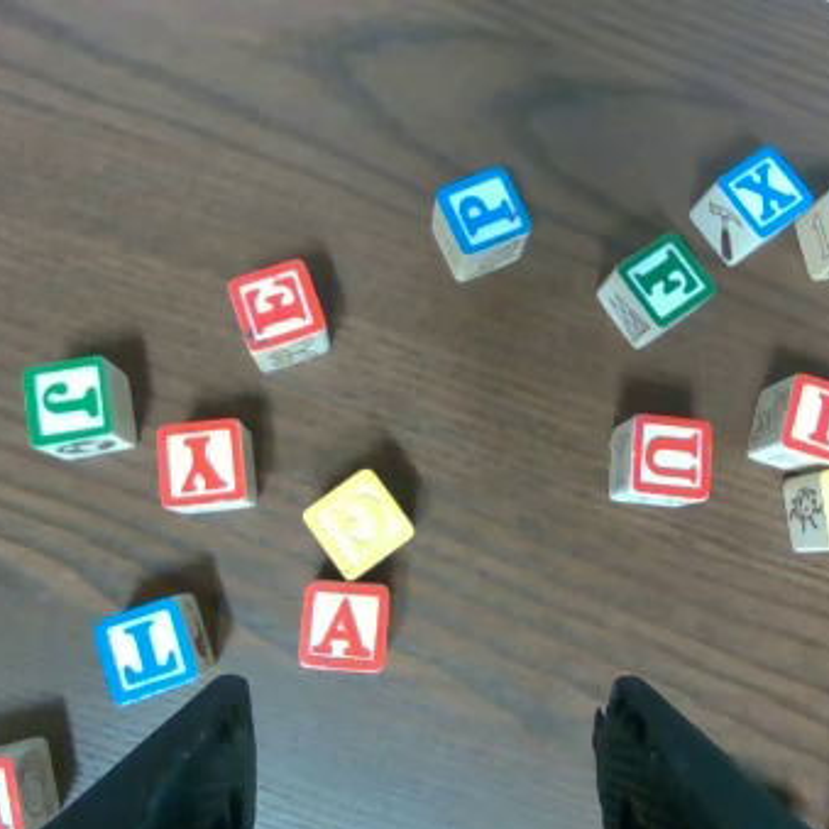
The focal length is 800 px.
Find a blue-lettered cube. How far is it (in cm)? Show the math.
Position in the image: (754, 199)
Endpoints: (725, 174), (774, 235)
Apparent size = sqrt((774 - 725)**2 + (235 - 174)**2) = 78 px
True size ~ 3.1 cm
Depth = focal length * true size / apparent size = 800 * 3.1 / 78 = 31.8 cm
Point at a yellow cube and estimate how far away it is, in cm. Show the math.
Position in the image: (358, 524)
Endpoints: (333, 489), (383, 558)
Apparent size = sqrt((383 - 333)**2 + (558 - 489)**2) = 85 px
True size ~ 3.1 cm
Depth = focal length * true size / apparent size = 800 * 3.1 / 85 = 29.2 cm
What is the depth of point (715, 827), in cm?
6.1
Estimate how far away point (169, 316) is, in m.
0.324
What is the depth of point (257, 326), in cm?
29.5
